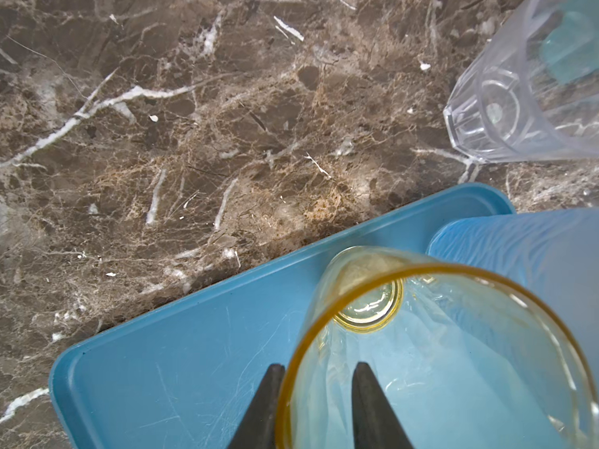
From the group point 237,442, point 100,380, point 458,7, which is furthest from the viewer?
point 100,380

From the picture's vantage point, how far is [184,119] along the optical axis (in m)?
0.21

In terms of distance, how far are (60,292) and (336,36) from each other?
288 millimetres

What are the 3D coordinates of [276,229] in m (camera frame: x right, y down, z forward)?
(-0.018, 0.004, 0.213)

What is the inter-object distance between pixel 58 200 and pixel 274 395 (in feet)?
0.80

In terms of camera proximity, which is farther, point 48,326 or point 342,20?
point 48,326

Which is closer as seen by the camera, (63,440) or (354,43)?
(354,43)

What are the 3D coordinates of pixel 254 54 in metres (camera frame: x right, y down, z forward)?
(-0.033, -0.119, 0.204)

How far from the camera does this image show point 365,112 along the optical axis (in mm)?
200

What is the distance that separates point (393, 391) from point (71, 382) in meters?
0.26

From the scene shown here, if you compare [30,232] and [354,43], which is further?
[30,232]

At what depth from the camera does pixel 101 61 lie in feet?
0.70

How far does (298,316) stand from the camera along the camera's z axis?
0.21 metres

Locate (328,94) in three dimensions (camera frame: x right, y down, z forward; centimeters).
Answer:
(2.3, -9.1, 20.2)

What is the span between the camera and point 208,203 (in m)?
0.22

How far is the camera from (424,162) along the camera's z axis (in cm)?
19.9

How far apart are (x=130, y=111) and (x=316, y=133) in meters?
0.14

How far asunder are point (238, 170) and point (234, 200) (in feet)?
0.07

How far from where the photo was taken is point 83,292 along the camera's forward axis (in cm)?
23.0

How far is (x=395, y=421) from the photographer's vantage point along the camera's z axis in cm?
6.7

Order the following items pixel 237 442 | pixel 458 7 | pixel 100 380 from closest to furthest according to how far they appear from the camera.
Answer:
pixel 237 442
pixel 458 7
pixel 100 380

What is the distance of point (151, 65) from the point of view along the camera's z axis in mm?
212

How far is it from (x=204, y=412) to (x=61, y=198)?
0.646 ft
